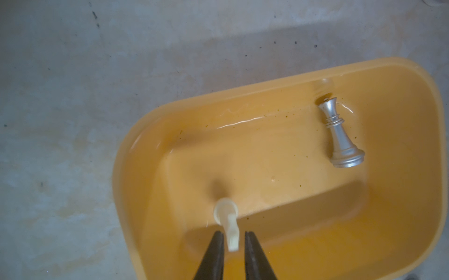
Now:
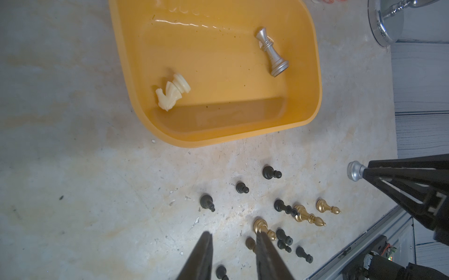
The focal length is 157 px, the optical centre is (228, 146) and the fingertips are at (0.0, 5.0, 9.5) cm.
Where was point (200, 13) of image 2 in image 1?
[239, 109]
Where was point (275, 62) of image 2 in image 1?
[342, 151]
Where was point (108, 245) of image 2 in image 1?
out of view
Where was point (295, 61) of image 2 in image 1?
[385, 135]
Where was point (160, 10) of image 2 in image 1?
[189, 125]
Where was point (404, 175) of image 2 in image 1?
out of view
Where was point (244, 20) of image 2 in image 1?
[302, 96]
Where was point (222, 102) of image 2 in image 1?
[267, 210]
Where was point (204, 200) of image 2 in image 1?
out of view
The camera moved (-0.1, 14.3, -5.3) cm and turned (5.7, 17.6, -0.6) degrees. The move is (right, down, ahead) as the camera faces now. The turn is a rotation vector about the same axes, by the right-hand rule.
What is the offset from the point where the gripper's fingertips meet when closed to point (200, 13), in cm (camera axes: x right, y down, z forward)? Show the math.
Same point in image 1: (239, 109)
Lens distortion: small
With the camera's turn undone = (239, 109) rotated by (-5.7, -17.6, 0.6) degrees = (191, 124)
Parallax in y = 124 - 13 = 111 px
Pixels from centre = 124 - 146 = -22 px
Depth = (focal length · move down - pixels from centre · move ahead) / parallax = (157 · 14.3 - (-22) · (-5.3)) / 111 = (2245.1 - 116.6) / 111 = 2128.5 / 111 = 19.2 cm
Right of the camera ≈ -3.5 cm
Down from the camera ≈ -15.3 cm
From the fingertips = (right, down, depth) - fingertips = (-3.5, -15.3, 19.2) - (0.0, 5.0, 9.5) = (-3.5, -20.3, 9.7) cm
Between the fingers? no
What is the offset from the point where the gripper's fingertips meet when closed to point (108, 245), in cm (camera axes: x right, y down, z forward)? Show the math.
Same point in image 1: out of view, so can't triangulate
Estimated depth ≈ 17.3 cm
Right of the camera ≈ -13.3 cm
Down from the camera ≈ 10.2 cm
From the fingertips = (right, down, depth) - fingertips = (-13.3, 10.2, 17.3) - (0.0, 5.0, 9.5) = (-13.3, 5.2, 7.8) cm
Between the fingers? no
